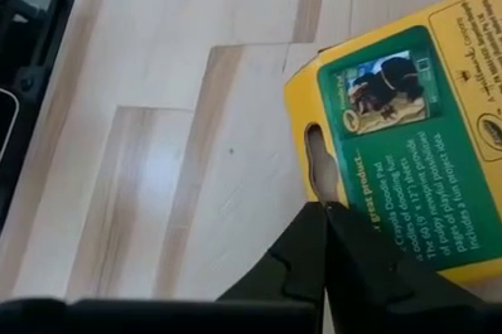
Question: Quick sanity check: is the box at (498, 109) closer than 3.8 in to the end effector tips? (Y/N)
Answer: Y

